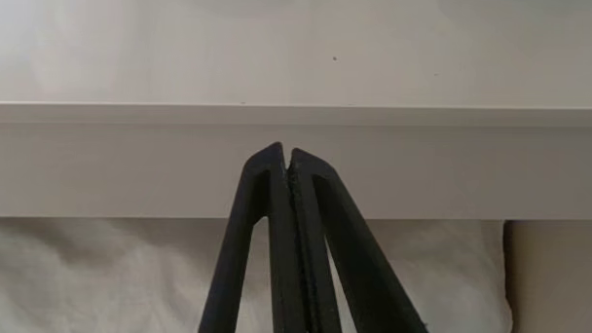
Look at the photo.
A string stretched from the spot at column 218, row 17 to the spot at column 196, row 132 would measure 11.7 centimetres.
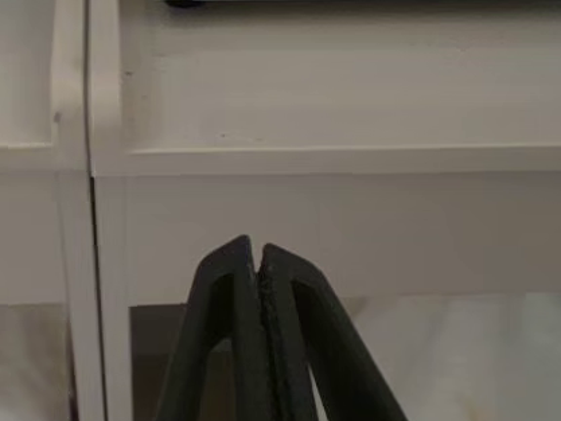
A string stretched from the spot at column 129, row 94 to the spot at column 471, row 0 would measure 23.3 centimetres.
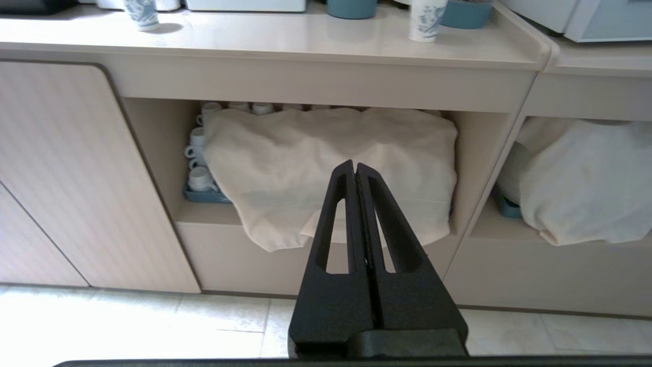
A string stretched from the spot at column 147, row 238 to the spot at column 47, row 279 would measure 52.4 centimetres.
